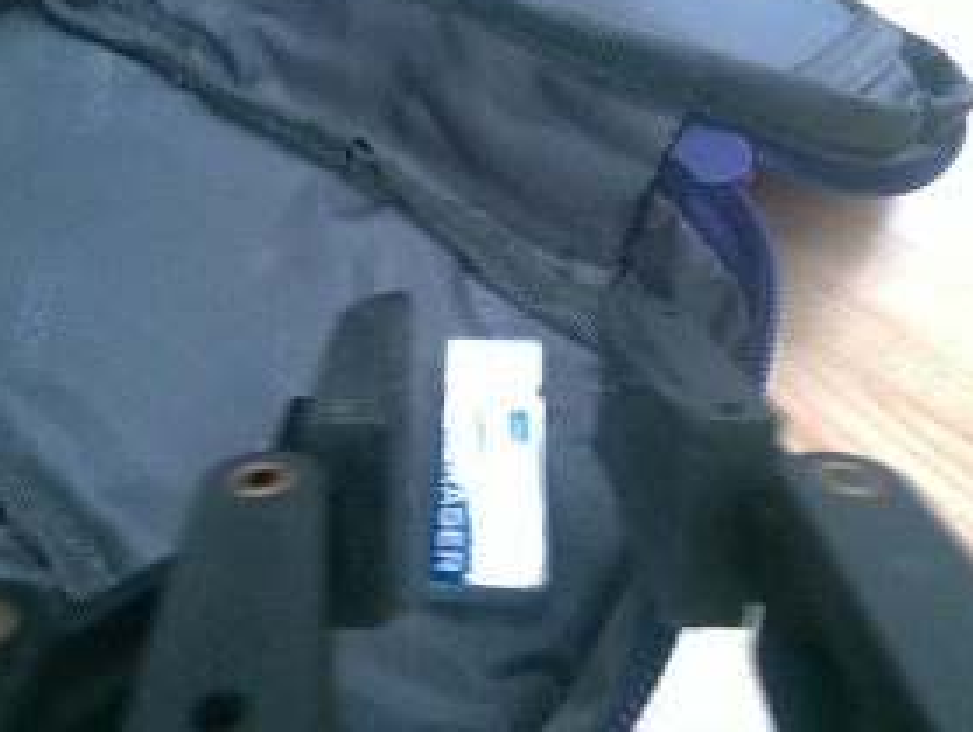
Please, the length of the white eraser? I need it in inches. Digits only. 1.6
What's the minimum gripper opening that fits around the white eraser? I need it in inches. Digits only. 0.6
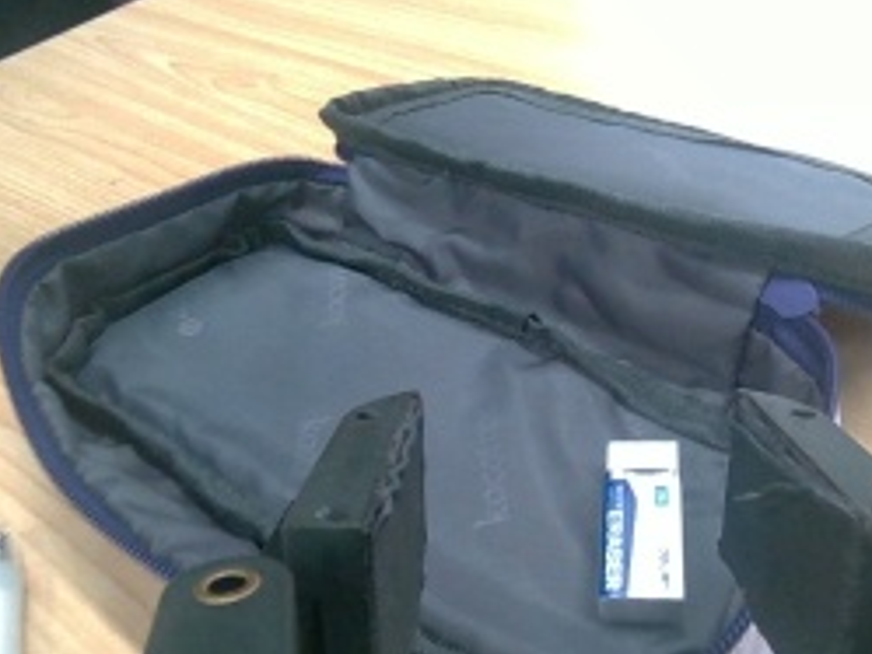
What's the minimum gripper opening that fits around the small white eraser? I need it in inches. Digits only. 0.7
